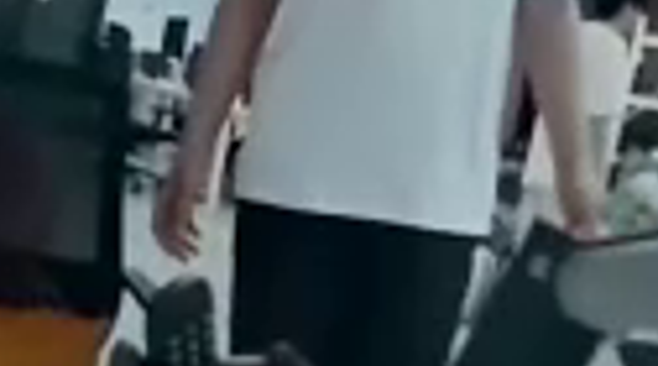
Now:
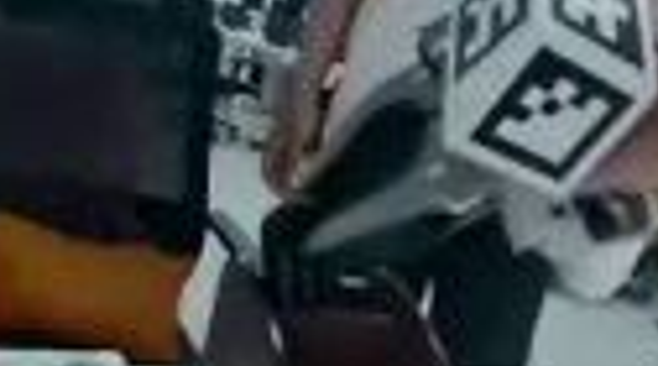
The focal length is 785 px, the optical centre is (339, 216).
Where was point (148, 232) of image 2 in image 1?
[62, 295]
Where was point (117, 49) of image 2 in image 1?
[29, 105]
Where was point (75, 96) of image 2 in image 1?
out of view
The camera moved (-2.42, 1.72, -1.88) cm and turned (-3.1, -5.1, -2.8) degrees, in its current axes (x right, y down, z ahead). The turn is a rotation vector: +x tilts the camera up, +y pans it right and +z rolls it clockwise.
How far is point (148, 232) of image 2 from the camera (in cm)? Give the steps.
Match in image 1: (62, 295)
Lens distortion: too large to triangulate
Depth by eye ≈ 132.1 cm
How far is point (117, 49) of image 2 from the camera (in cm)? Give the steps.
Match in image 1: (29, 105)
Lens distortion: too large to triangulate
Depth by eye ≈ 133.6 cm
